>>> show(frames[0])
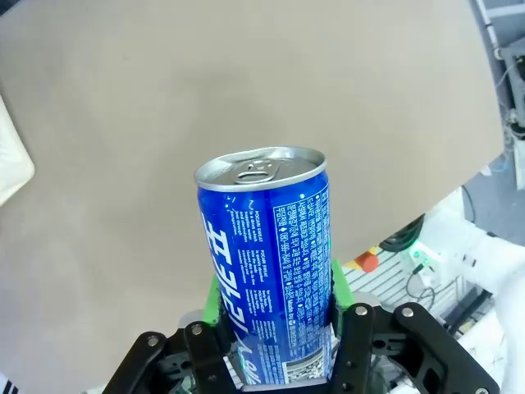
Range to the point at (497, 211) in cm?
I'd estimate 188.3 cm.
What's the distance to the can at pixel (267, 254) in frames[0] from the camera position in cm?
Approximately 10.4 cm.
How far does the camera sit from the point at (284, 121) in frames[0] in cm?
Estimated at 38.3 cm.
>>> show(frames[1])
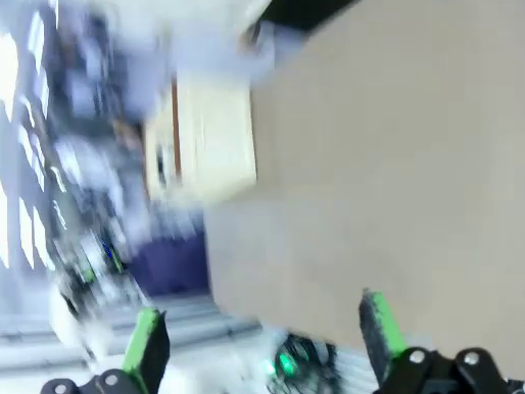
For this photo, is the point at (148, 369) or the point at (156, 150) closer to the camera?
Should be the point at (148, 369).
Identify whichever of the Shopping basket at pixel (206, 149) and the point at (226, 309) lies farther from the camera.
The point at (226, 309) is the more distant one.
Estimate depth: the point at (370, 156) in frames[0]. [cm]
42.9 cm from the camera.
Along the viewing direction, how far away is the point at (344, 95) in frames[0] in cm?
Maybe 39.3 cm.
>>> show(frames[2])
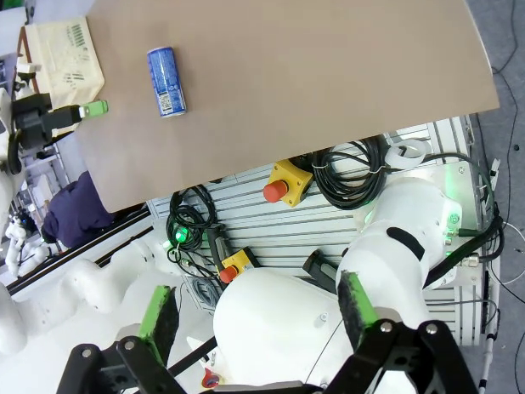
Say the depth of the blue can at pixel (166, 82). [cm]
It's roughly 53.4 cm from the lens.
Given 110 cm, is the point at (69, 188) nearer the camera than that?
no
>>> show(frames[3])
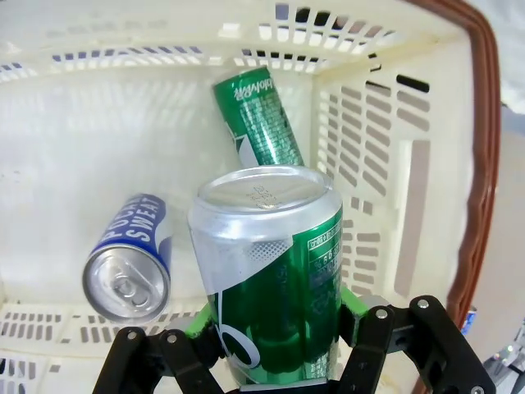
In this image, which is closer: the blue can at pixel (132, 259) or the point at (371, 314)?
That would be the point at (371, 314).
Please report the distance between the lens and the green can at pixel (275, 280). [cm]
It's 9.2 cm away.
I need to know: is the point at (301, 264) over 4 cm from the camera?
yes
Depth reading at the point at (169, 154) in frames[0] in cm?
35.9 cm.
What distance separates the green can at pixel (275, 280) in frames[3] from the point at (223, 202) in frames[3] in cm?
My estimate is 3.1 cm.
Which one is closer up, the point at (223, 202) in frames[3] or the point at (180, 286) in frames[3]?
The nearer one is the point at (223, 202) in frames[3].
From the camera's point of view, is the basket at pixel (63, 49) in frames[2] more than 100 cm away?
no
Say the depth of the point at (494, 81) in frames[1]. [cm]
Close to 37.6 cm.
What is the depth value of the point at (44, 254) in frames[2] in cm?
Close to 338.5 cm.
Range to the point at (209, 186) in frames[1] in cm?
Roughly 94.3 cm from the viewpoint.
